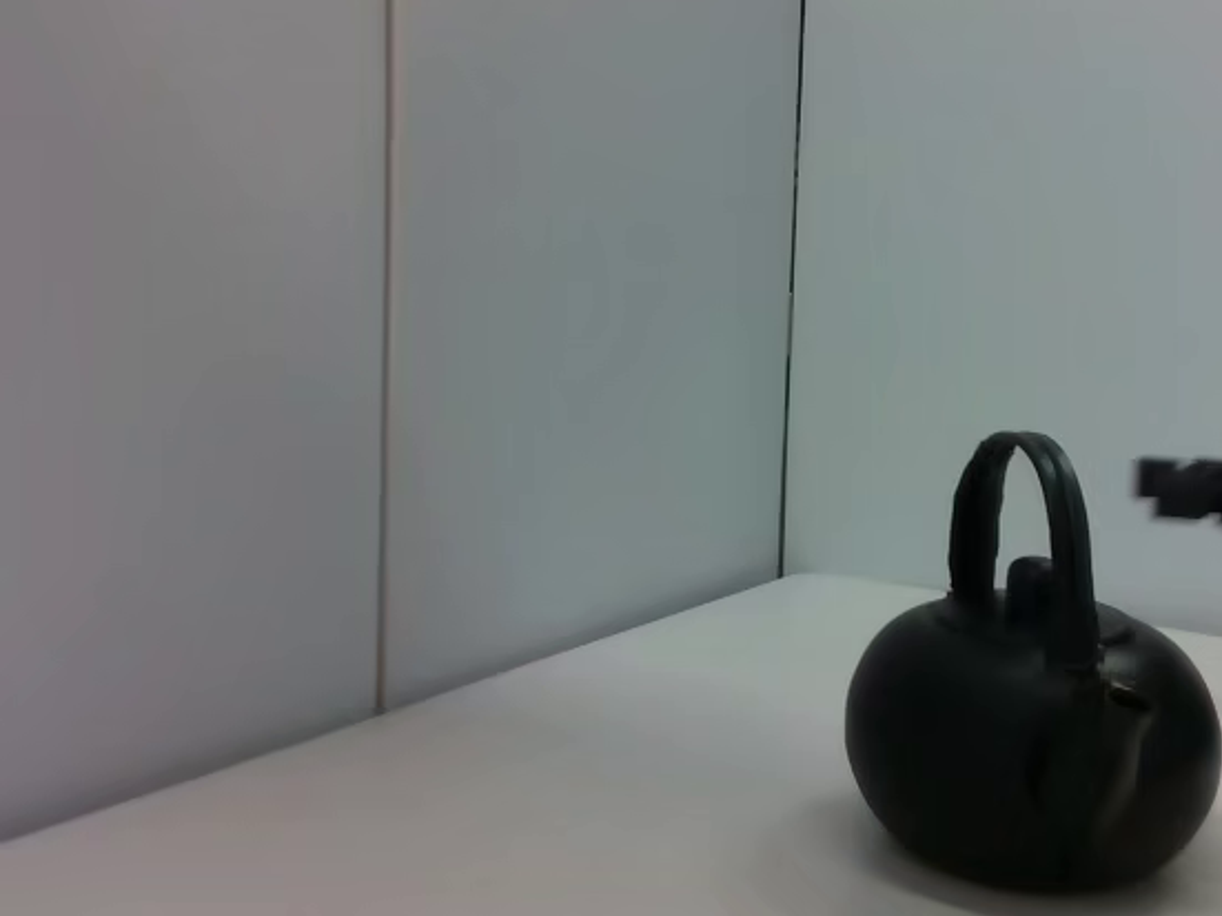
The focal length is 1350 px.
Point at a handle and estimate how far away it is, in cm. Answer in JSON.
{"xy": [1072, 548], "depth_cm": 46.4}
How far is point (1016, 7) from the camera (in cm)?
88.7
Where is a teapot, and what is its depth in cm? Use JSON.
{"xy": [1032, 755], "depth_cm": 44.5}
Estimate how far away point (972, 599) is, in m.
0.506
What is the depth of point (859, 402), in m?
0.960
